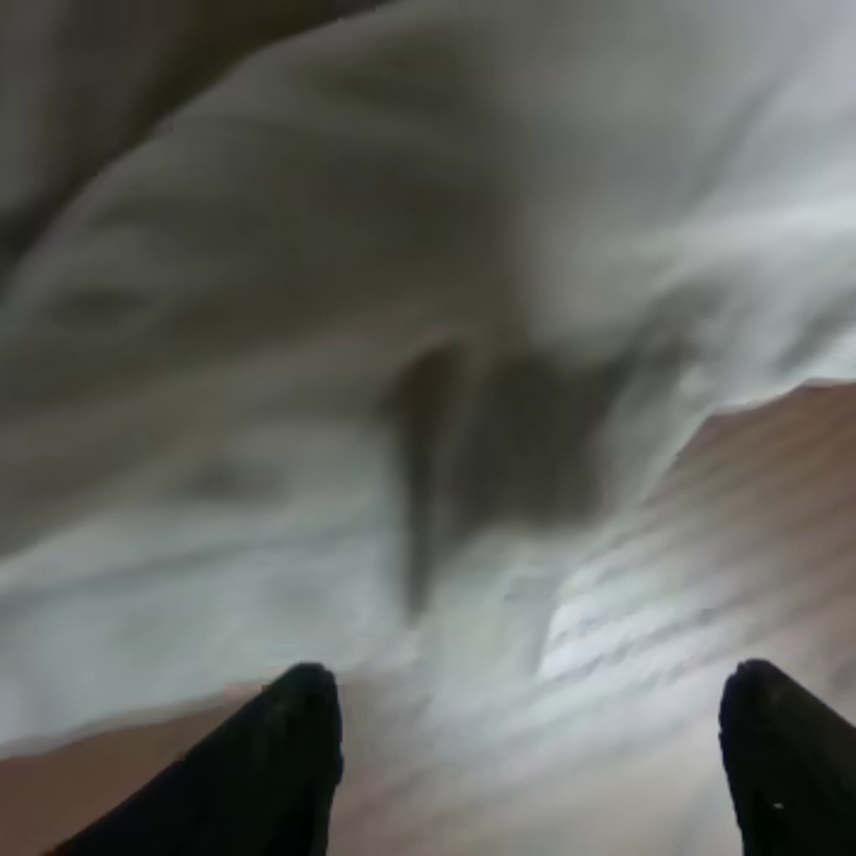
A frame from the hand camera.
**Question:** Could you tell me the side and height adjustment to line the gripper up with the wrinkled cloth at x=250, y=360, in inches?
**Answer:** left by 1.7in and up by 1.2in

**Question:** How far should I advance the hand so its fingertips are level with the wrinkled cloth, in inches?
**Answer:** about 1.5in

